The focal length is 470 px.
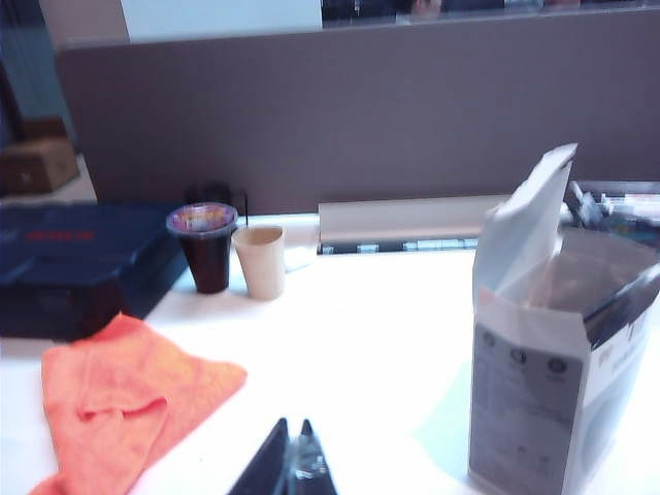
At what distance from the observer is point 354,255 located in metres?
0.76

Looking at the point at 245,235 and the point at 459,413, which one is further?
the point at 245,235

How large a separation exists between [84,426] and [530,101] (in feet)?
2.48

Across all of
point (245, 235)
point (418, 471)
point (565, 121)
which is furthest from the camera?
point (565, 121)

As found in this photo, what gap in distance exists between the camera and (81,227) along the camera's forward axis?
715 millimetres

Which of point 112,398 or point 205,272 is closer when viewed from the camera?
point 112,398

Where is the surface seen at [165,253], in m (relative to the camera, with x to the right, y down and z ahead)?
(-0.254, 0.006, 0.687)

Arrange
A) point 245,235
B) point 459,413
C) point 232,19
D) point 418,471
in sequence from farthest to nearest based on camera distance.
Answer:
point 232,19 → point 245,235 → point 459,413 → point 418,471

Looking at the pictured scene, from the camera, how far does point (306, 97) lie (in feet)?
2.54

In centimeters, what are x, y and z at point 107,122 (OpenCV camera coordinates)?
(-39.6, -21.7, 80.8)

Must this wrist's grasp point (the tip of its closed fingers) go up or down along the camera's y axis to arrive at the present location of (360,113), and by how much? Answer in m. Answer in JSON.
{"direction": "up", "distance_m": 0.264}

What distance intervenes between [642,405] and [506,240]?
267 mm

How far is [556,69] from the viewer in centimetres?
73.9

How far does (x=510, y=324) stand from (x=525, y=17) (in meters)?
0.59

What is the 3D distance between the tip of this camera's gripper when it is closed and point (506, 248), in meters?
0.27

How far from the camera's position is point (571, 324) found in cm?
28.1

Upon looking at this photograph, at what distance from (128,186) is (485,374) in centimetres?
74.7

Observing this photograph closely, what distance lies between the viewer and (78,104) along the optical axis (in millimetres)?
795

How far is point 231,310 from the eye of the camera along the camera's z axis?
0.64 metres

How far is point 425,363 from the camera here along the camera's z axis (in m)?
0.52

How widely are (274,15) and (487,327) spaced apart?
2.34 metres

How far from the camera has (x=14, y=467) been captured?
1.425ft

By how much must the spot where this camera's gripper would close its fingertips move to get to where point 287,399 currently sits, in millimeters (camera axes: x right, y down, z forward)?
(-45, 119, 393)

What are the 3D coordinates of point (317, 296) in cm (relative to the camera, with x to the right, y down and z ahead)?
(-3.1, 6.8, 66.2)

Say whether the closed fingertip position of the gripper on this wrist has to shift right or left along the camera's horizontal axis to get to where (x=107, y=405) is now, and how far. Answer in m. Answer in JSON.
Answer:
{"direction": "left", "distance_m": 0.222}

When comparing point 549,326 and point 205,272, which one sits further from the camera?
point 205,272

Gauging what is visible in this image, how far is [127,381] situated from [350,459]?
0.847ft
